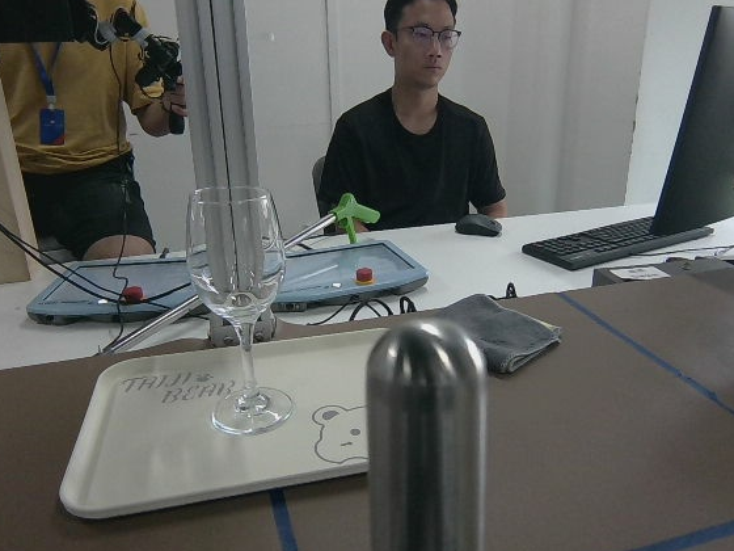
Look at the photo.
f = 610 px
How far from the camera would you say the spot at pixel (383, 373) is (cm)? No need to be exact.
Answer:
11 cm
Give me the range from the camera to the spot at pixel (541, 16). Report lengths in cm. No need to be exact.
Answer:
247 cm
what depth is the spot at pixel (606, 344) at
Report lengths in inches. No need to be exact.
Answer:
26 in
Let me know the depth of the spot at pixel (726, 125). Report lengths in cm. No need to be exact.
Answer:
88 cm
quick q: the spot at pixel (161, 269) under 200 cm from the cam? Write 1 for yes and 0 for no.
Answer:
1
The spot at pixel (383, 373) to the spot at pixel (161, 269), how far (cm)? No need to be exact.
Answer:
112 cm
